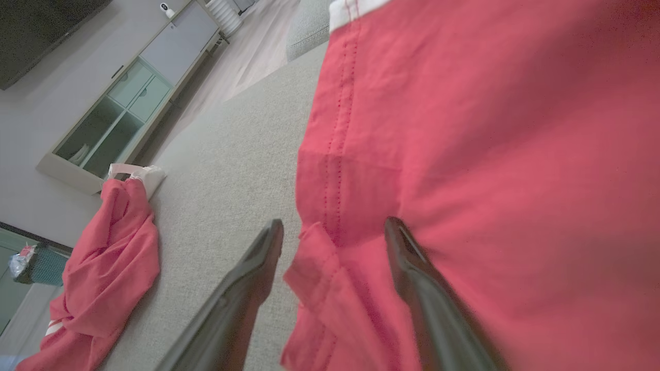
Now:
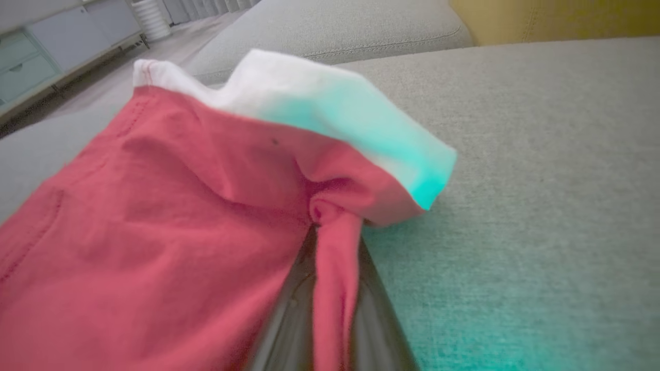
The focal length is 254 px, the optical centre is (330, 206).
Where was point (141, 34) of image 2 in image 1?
[219, 31]
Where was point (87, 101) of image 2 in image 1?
[198, 106]
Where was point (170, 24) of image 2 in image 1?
[239, 13]
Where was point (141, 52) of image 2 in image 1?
[224, 49]
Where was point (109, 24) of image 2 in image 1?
[194, 32]
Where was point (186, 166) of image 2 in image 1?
[462, 71]
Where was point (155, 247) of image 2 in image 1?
[468, 151]
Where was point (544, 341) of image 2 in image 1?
out of view
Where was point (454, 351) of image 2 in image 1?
out of view
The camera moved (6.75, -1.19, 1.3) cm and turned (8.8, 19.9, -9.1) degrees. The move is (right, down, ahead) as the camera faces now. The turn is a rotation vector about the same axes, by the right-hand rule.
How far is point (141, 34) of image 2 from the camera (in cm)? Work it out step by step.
In image 1: (219, 31)
Lens distortion: too large to triangulate
Depth: about 237.7 cm
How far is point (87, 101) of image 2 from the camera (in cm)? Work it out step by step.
In image 1: (198, 106)
Lens distortion: too large to triangulate
Depth: about 164.3 cm
